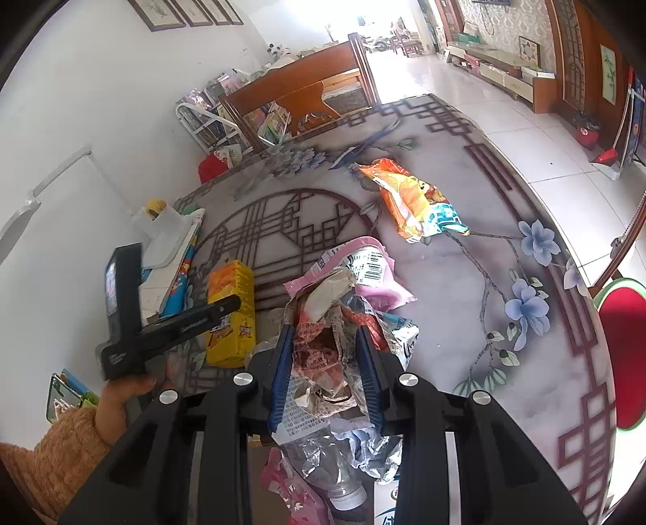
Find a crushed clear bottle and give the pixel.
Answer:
(343, 485)

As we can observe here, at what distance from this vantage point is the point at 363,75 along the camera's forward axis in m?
0.48

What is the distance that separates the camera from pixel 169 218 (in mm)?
485

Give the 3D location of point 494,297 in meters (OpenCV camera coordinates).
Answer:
(0.175, 0.026, 0.210)

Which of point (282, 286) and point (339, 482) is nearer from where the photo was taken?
point (339, 482)

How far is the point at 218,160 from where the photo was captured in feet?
3.11

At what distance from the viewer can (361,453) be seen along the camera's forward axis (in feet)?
0.48

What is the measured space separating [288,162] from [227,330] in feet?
1.34

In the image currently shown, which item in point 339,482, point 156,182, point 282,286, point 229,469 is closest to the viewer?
point 229,469

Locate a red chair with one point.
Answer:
[622,323]

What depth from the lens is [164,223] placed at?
1.590 feet

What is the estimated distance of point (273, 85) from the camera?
516 mm

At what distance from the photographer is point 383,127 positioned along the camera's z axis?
453 millimetres

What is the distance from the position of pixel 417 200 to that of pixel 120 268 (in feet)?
0.98

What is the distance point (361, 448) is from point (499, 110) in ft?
8.32

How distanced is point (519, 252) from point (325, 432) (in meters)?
0.27

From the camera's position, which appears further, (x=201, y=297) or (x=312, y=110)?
(x=312, y=110)

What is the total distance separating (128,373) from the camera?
5.73 inches

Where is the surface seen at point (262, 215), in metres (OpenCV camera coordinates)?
(-0.114, -0.106, 0.448)
